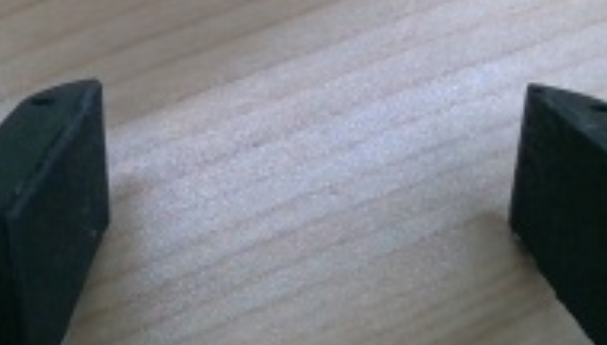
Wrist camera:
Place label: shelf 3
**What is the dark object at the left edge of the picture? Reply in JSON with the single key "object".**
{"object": "gripper finger"}

**please estimate depth for the surface at (439, 78)
Roughly is fine. Reply in plain English.**
The distance between the lens and the surface at (439, 78) is 5 inches.

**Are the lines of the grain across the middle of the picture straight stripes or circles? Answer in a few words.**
Straight stripes

**depth of the pale wooden table at pixel (337, 11)
Roughly is fine. Reply in plain English.**
Seen from the camera, the pale wooden table at pixel (337, 11) lies at a depth of 5 inches.

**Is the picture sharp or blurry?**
The picture is rather blurry and grainy.

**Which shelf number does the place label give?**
The label gives shelf 3.

**Is the surface at (209, 269) located more distant from the camera compared to the surface at (14, 269)? True or false?**
true

